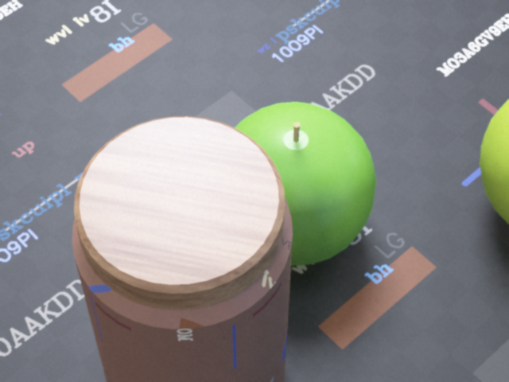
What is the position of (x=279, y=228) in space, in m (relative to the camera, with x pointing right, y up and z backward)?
(0.008, -0.012, -0.360)

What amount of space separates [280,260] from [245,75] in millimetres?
215

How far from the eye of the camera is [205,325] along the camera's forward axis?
0.361m

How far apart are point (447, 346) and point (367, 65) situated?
0.156 meters

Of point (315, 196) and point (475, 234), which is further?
point (475, 234)

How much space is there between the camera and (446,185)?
535 mm

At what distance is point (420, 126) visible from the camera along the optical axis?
0.554 metres

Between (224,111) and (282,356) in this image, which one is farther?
(224,111)

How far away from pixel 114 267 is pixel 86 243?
0.043 feet

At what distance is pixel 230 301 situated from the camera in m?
0.362

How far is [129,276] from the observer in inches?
13.73

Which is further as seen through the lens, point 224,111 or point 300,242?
point 224,111

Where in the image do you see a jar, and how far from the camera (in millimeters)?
(184,255), 352 millimeters

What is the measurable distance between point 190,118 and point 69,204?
164mm

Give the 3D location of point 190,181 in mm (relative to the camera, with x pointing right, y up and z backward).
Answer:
(-20, 3, -367)

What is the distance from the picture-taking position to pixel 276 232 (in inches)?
14.12

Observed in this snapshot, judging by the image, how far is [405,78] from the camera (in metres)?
0.570

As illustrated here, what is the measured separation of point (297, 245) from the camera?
1.548 ft
